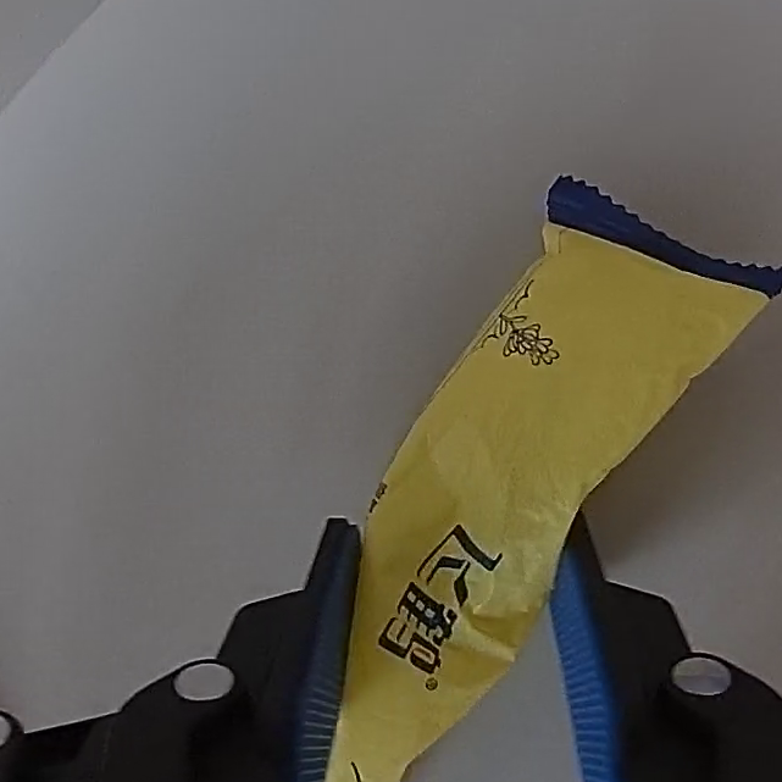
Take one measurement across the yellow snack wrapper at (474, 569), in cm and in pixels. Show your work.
True span ≈ 3.2 cm
Endpoints: (374, 497), (539, 616)
Apparent span = √((539 - 374)² + (616 - 497)²) = 203 px
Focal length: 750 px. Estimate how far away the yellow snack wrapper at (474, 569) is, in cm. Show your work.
Distance from the camera = focal length · true span / apparent span = 750 · 3.2 / 203 = 11.8 cm
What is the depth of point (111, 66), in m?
0.192
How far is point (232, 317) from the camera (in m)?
0.156
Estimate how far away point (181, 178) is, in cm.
17.2
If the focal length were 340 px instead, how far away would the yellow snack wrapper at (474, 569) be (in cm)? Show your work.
Distance from the camera = focal length · true span / apparent span = 340 · 3.2 / 203 = 5.4 cm
